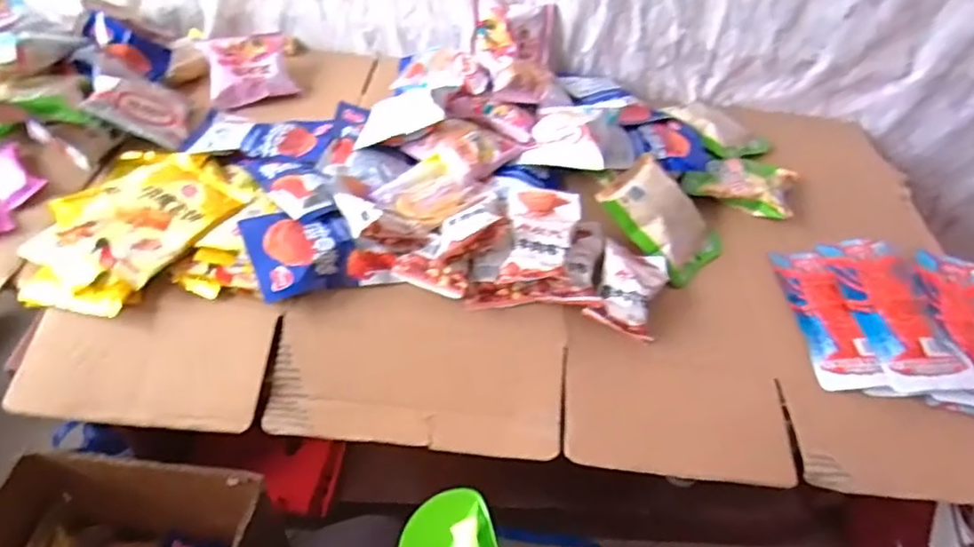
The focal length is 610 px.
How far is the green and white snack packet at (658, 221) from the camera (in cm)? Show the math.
Edges: (605, 171), (695, 276)
Actual size ≈ 16.4 cm
Size in pixels = sqrt((695 - 605)^2 + (276 - 171)^2) = 138 px
Distance = focal length * actual size / size in pixels = 610 * 16.4 / 138 = 72.5 cm
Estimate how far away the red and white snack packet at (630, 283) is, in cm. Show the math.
Edges: (659, 256), (631, 336)
Actual size ≈ 9.2 cm
Size in pixels = sqrt((659 - 631)^2 + (336 - 256)^2) = 85 px
Distance = focal length * actual size / size in pixels = 610 * 9.2 / 85 = 66.0 cm
